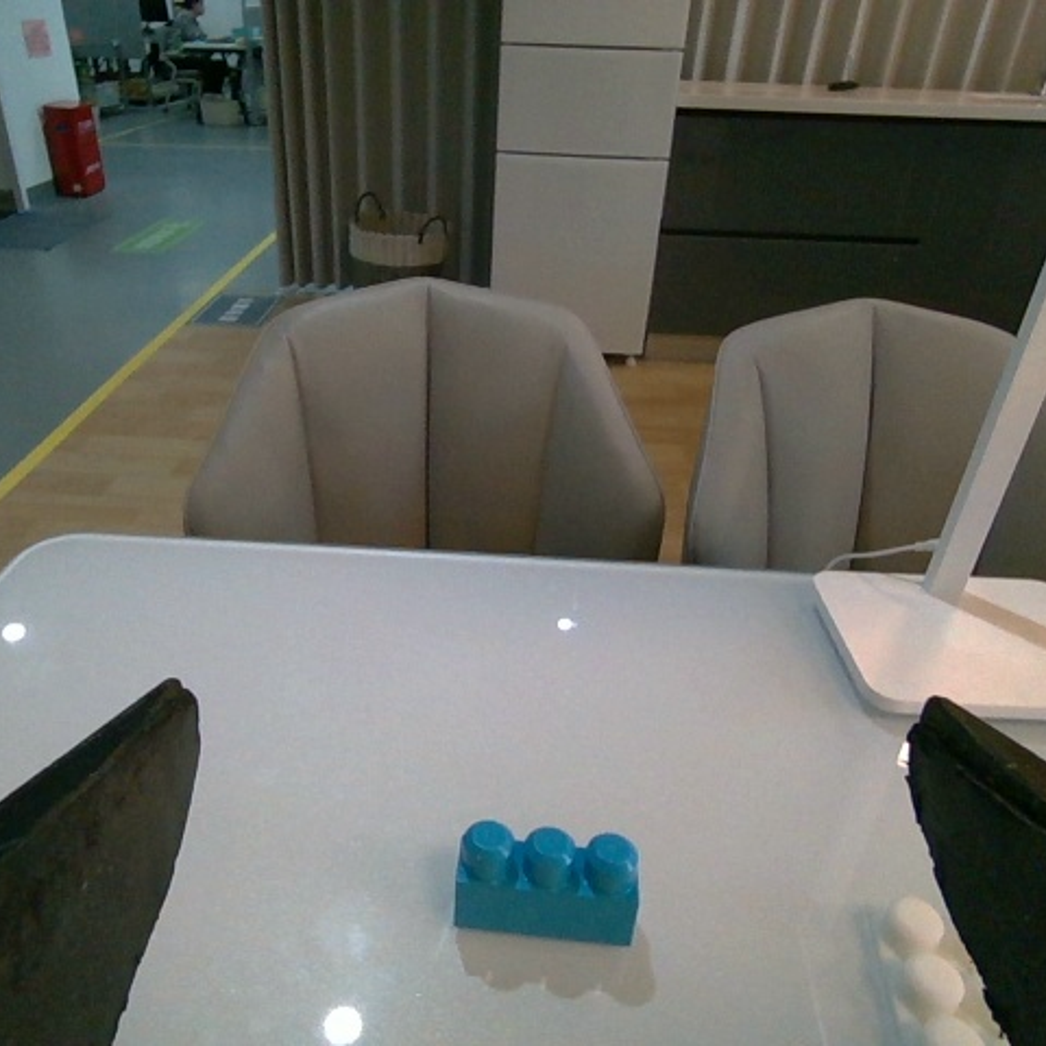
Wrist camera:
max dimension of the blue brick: 9.4 centimeters.
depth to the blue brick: 44.7 centimeters.
